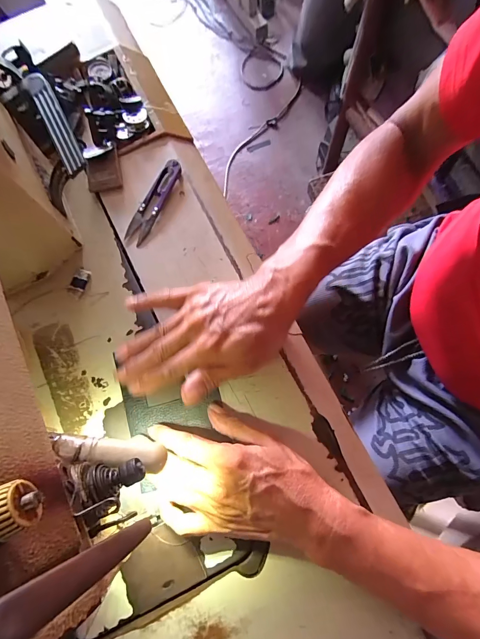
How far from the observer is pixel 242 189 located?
1317 millimetres

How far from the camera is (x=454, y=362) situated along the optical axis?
362mm

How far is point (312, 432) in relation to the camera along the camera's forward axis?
0.922ft

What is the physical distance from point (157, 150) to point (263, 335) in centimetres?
25.9

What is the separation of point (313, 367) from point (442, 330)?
0.523 ft

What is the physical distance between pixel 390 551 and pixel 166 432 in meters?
0.186

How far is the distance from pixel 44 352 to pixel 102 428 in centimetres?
9.9

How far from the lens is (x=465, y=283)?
0.353 meters

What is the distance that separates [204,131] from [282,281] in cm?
135.7

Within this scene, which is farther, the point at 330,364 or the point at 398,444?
the point at 330,364

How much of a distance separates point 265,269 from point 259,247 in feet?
3.070

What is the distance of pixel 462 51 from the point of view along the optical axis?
0.900 ft

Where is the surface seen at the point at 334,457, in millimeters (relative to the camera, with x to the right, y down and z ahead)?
(83, 123, 274)

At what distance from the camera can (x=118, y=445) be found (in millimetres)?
185

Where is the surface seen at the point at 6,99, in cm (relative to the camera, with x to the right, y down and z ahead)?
(-22.4, -20.6, 33.9)

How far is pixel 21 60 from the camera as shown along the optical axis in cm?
38.5

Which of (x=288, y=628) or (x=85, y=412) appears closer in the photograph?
(x=288, y=628)

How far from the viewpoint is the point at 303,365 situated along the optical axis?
32.6cm

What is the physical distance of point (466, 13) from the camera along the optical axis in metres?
0.635

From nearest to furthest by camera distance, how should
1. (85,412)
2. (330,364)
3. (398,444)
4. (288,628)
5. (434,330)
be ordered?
(288,628), (85,412), (434,330), (398,444), (330,364)

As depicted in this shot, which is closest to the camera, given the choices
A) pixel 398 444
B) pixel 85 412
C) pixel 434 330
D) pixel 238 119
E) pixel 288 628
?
pixel 288 628

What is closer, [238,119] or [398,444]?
[398,444]

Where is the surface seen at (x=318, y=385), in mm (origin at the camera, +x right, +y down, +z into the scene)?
(78, 68, 320)
